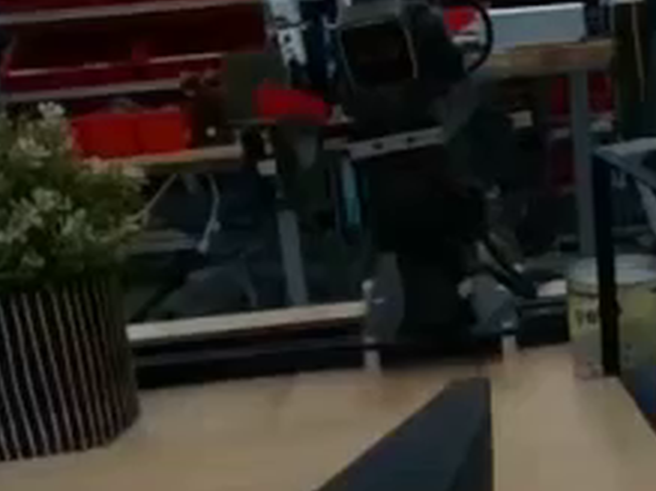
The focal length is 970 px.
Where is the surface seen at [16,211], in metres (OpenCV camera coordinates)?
(-0.187, -0.021, 0.656)

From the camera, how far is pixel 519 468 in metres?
0.457

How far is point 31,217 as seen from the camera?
653mm

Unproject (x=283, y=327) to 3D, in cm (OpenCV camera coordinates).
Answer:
(-3.5, 7.2, 86.9)

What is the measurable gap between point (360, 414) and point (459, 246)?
5.61 inches

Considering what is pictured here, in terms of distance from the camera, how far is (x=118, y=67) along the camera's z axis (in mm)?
3748

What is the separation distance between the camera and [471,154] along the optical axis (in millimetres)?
605

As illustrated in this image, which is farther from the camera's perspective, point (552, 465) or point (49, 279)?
point (49, 279)

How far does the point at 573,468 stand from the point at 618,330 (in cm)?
12.1

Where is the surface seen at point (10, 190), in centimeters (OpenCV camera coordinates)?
(-19.2, -3.4, 66.2)

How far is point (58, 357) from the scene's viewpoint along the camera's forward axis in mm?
680

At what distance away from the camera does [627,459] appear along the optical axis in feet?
1.456

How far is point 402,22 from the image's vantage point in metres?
0.595

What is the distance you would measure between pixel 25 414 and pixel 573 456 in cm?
38.0

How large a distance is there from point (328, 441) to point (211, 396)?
0.234 m

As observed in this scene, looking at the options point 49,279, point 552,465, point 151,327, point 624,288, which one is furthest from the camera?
point 151,327

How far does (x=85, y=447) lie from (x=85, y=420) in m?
0.018

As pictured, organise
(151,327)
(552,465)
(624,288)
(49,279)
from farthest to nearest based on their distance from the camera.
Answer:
(151,327) > (49,279) > (624,288) > (552,465)

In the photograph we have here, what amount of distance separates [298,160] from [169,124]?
2.685 meters

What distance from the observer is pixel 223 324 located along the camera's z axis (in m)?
0.908

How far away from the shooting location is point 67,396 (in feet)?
2.256

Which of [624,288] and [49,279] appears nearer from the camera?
[624,288]
